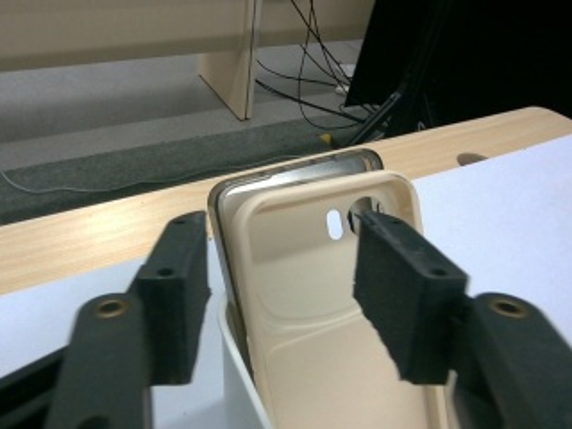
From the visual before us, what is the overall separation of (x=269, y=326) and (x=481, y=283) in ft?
0.745

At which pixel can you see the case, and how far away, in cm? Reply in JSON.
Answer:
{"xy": [302, 295], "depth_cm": 15.5}

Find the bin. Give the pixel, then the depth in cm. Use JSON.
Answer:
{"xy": [240, 383], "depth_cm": 13.4}

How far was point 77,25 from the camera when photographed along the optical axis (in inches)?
47.86

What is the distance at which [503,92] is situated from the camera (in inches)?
47.89

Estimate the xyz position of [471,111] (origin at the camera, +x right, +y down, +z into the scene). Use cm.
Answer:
(60.3, -33.8, 132.6)

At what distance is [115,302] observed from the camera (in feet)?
0.225

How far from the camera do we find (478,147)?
1.688 ft

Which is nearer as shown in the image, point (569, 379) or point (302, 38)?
point (569, 379)

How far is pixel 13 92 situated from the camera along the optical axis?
173.5 centimetres

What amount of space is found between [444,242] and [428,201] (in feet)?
0.183

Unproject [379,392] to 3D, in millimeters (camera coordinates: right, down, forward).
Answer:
(40, 77, 172)

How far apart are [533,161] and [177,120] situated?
1506mm

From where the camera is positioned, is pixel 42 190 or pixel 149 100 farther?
pixel 149 100

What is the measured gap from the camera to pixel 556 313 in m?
0.301

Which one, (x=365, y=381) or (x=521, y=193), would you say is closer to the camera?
(x=365, y=381)

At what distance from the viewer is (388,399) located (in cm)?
17.3

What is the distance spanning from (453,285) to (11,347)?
253 millimetres

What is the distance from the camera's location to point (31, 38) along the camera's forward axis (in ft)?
3.858
